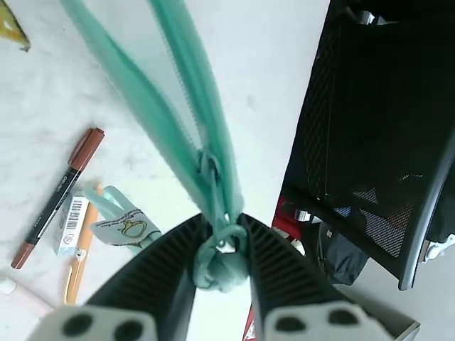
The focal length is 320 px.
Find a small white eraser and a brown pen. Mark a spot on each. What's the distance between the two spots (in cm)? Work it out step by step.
Small white eraser: at (72, 224), depth ≈ 29.4 cm
Brown pen: at (60, 189), depth ≈ 28.4 cm
Offset in the image plane ≈ 3.3 cm
Depth offset = 29.4 − 28.4 = 1.0 cm
Distance = √(offset in the image plane² + depth offset²) = √(3.3² + 1.0²) = 3.4 cm
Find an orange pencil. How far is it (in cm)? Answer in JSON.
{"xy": [77, 263], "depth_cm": 31.9}
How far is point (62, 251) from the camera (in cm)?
30.1
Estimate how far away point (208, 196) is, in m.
0.13
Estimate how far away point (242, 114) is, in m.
0.40
